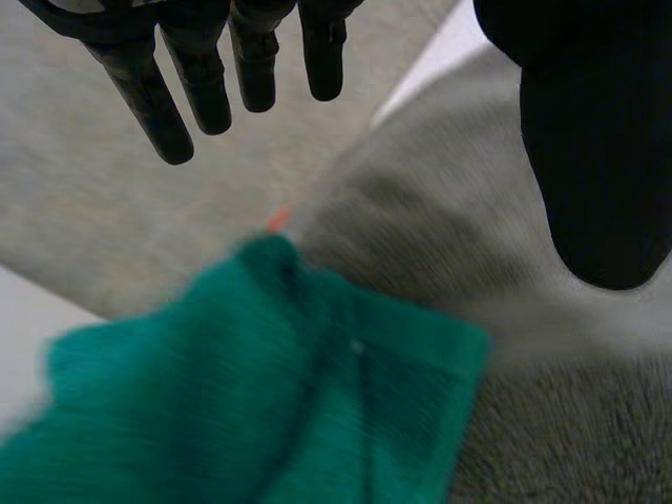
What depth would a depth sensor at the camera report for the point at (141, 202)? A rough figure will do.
About 478 millimeters from the camera.

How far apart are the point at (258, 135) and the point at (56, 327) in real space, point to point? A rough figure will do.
Somewhere around 304 millimeters.

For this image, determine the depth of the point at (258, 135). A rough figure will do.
Around 509 millimeters.

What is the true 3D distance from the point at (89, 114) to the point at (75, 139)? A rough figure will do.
About 31 millimeters apart.

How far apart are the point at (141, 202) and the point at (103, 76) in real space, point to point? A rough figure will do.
roughly 138 millimeters

